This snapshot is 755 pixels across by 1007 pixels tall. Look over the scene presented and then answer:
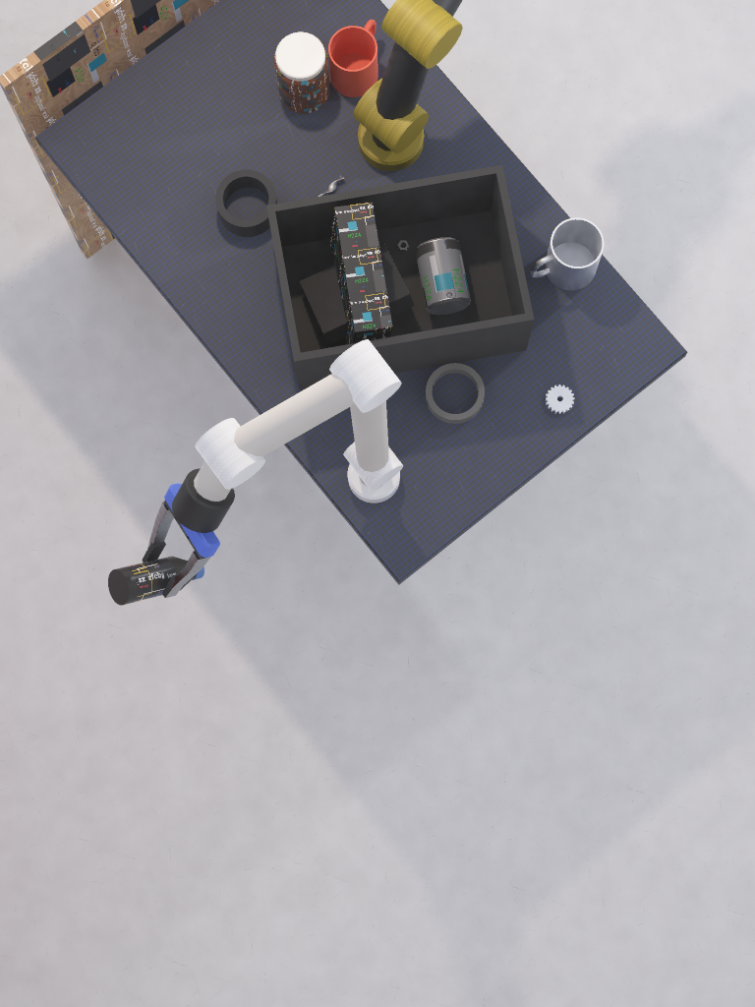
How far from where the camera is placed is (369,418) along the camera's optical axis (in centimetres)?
254.0

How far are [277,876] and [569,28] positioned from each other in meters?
1.81

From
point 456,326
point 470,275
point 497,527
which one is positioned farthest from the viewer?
point 497,527

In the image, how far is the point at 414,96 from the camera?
296.1 centimetres

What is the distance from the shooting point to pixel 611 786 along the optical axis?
3528mm

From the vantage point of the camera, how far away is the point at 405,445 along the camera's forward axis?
3.04 meters

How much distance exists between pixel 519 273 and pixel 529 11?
3.735 ft

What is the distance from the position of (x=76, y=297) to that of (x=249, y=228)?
76.2cm

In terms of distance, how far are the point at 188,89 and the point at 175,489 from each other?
0.91 meters

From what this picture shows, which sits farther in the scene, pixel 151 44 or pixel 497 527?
pixel 497 527

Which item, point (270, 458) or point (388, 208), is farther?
point (270, 458)

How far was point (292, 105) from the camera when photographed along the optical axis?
10.282 ft

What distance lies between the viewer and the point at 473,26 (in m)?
3.84

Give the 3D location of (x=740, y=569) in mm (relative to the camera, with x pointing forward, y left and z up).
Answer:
(3610, -703, -128)

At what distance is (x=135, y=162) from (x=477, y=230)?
0.59 meters

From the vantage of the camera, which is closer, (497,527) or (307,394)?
(307,394)

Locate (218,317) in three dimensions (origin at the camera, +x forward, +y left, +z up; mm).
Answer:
(3090, 263, 309)

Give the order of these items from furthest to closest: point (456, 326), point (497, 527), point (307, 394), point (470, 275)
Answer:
point (497, 527)
point (470, 275)
point (456, 326)
point (307, 394)

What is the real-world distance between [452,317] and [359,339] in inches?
8.62

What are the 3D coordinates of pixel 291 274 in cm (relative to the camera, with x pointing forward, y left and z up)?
(310.1, 14.3, 38.0)

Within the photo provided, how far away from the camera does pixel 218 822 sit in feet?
11.55

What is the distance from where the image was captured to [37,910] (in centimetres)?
349.0

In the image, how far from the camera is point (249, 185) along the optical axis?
10.261 feet
